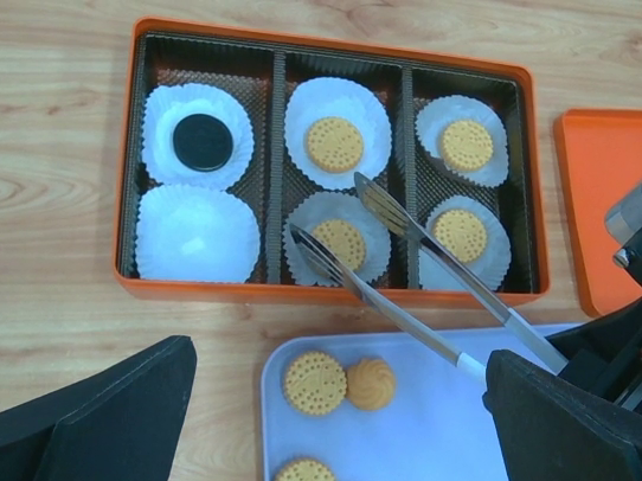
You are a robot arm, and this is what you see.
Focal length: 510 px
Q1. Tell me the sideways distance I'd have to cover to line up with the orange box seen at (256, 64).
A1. left: 2.9 in

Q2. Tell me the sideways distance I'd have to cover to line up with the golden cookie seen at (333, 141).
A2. left: 0.4 in

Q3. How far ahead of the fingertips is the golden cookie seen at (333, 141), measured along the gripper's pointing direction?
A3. 11.2 in

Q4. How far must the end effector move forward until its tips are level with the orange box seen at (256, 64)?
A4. 12.4 in

